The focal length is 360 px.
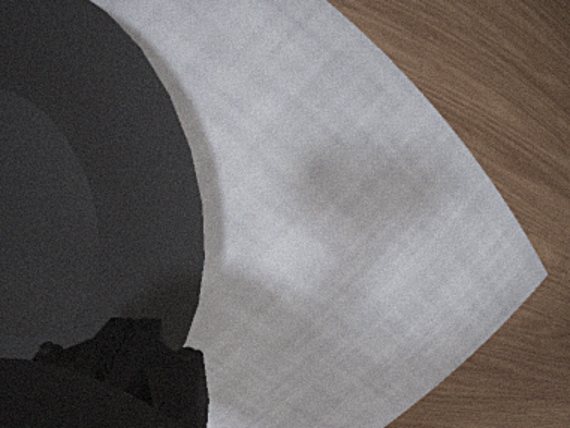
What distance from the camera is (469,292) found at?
0.16 meters

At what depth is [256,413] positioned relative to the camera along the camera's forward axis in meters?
0.17

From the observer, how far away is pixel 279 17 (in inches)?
4.64

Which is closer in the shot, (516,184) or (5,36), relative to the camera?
(5,36)

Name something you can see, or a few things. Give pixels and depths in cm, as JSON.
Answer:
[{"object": "plate", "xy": [21, 177], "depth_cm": 11.9}]

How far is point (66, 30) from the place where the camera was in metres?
0.10

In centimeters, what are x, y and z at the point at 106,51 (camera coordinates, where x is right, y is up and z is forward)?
(-5.6, 5.4, 9.9)

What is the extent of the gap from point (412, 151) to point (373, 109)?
0.02 m

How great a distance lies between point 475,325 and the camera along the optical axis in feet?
0.54

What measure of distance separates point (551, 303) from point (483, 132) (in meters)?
0.11

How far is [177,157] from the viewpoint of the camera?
0.362 ft

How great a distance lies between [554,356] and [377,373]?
13.7 cm

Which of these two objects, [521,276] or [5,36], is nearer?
[5,36]

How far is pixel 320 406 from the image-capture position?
16.9cm

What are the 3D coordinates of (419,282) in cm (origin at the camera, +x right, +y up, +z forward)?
(6.1, -2.9, 15.3)

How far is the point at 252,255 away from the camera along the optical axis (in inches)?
5.60

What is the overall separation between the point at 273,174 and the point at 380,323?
84 millimetres

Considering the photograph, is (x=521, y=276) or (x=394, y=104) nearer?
(x=394, y=104)
